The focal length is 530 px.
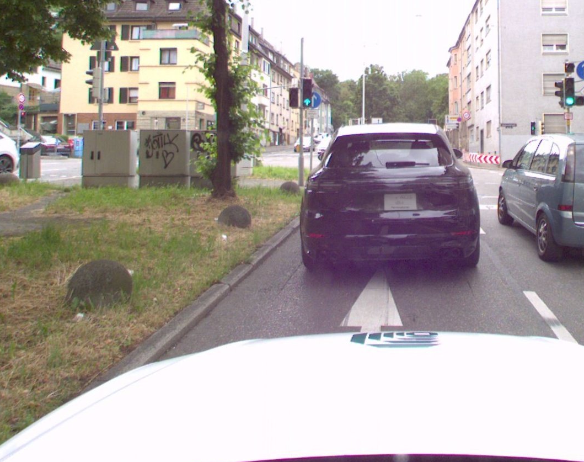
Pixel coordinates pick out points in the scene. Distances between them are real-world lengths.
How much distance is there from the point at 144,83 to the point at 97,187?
38072 mm

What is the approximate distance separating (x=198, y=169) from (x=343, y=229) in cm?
622

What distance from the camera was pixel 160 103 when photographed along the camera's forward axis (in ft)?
159

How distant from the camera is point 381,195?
530 cm

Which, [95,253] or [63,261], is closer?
[63,261]

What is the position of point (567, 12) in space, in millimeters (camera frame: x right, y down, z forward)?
(18455, -14173, 31557)

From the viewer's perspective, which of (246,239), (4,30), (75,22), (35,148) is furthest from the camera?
(35,148)

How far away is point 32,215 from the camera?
9696mm

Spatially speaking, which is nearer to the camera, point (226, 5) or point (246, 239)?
point (246, 239)

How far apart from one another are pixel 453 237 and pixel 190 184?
899 centimetres

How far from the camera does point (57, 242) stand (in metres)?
6.53

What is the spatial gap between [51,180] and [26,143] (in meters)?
2.73

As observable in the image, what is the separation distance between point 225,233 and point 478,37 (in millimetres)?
42281

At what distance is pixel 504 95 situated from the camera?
33161 mm

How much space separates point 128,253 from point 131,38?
168ft

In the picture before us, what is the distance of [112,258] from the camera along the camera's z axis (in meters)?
6.06

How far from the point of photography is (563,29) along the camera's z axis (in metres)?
31.6

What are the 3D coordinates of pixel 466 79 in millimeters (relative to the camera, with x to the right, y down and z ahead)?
(17463, -14798, 49987)

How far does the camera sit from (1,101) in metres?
65.8

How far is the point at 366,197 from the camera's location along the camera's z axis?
5316 mm

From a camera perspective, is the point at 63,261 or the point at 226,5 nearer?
the point at 63,261

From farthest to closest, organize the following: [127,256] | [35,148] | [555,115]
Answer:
[555,115] > [35,148] > [127,256]

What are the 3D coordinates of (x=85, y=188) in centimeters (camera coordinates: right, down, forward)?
(-470, -109, 1364)
